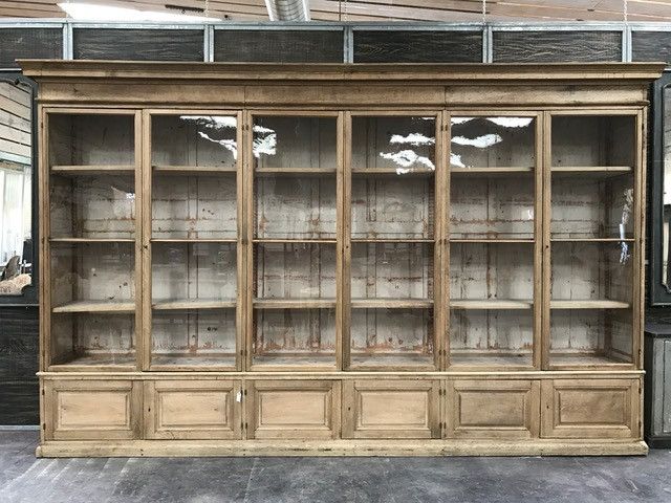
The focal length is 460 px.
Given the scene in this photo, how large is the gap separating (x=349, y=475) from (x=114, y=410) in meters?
1.64

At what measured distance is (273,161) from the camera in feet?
10.8

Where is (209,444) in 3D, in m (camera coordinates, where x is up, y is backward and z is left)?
(-1.31, -3.09, 0.85)

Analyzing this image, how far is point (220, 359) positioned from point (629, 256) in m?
2.99

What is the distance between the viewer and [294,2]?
3.41 meters

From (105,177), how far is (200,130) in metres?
0.76

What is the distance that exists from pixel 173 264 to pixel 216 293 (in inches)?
14.8

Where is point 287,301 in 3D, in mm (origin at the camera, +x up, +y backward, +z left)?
(-363, -3330, 347)

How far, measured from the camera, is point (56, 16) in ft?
13.4

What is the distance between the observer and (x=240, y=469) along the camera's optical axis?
2920 mm

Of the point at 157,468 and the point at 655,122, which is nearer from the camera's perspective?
the point at 157,468

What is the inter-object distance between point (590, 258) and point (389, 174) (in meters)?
1.60

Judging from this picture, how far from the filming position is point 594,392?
3133 millimetres

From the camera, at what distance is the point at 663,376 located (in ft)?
10.4

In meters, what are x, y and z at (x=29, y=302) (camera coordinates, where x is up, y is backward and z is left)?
(-0.39, -3.51, 2.35)

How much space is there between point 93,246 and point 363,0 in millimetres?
2978

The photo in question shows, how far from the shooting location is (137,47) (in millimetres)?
3512

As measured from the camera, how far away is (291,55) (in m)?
3.51

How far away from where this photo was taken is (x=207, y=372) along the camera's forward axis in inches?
123

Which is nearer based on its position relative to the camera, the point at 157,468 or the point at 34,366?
the point at 157,468
